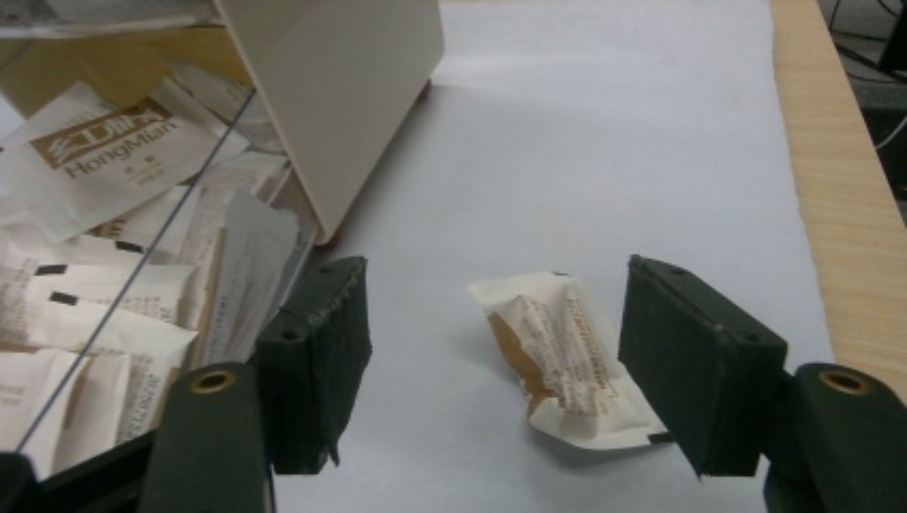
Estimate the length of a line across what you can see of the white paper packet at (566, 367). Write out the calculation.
Physical span ≈ 5.8 cm
Opposite edges: (520, 276), (608, 447)
Span in the image = √((608 - 520)² + (447 - 276)²) = 192 px
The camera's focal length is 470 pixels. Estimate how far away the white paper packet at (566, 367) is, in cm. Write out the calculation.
Depth = focal length · physical span / span in the image = 470 · 5.8 / 192 = 14.2 cm
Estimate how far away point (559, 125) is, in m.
0.243
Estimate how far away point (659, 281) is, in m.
0.089
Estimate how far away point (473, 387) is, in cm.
15.4
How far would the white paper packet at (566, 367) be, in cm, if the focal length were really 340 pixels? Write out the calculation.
Depth = focal length · physical span / span in the image = 340 · 5.8 / 192 = 10.3 cm
